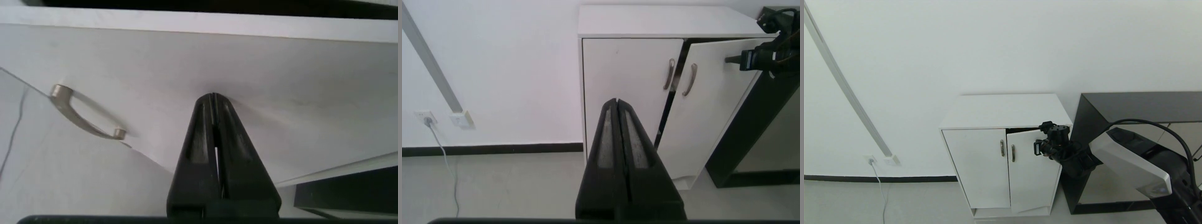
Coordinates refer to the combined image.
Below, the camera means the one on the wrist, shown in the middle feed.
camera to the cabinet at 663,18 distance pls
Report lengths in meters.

Approximately 0.549 meters.

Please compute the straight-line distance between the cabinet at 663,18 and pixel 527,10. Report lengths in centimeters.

It comes to 42.6 centimeters.

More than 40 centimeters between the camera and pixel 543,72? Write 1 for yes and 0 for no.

1

